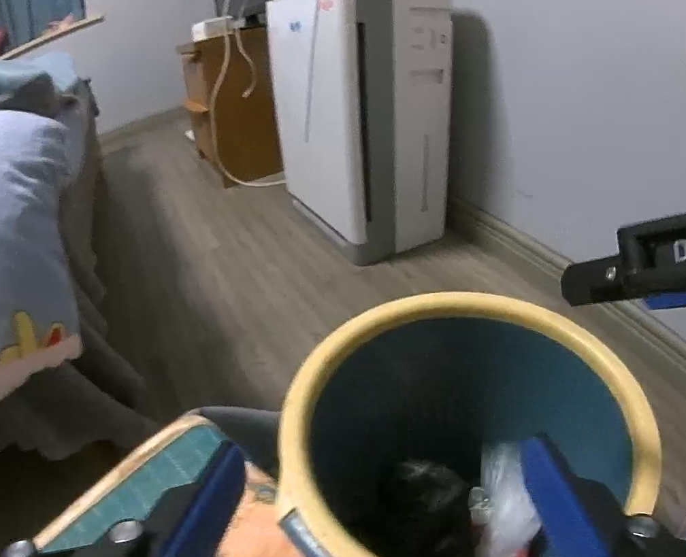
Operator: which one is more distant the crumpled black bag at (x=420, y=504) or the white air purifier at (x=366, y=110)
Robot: white air purifier
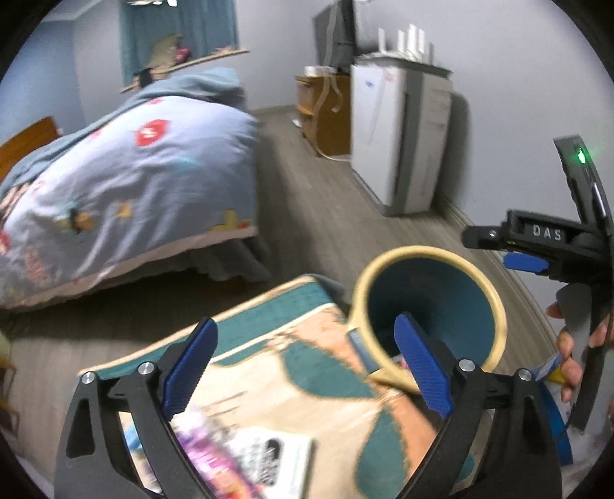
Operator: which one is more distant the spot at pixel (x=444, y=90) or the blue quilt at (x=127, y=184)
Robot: spot at pixel (x=444, y=90)
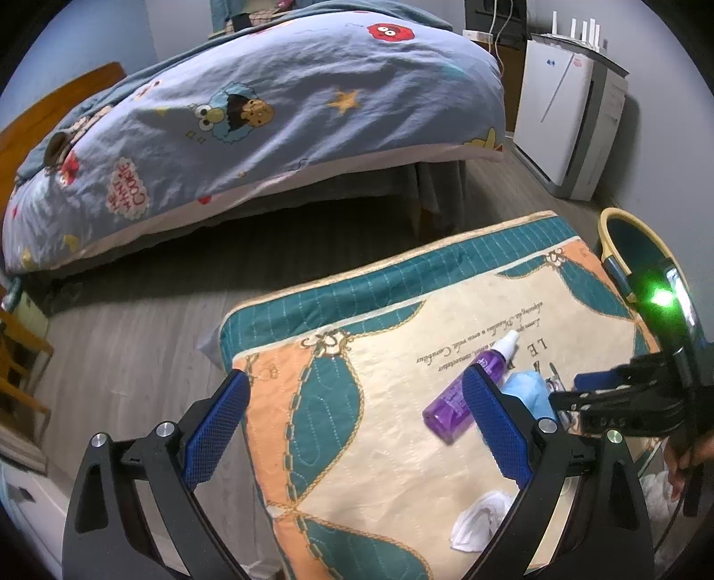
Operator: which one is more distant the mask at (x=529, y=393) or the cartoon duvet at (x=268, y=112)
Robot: cartoon duvet
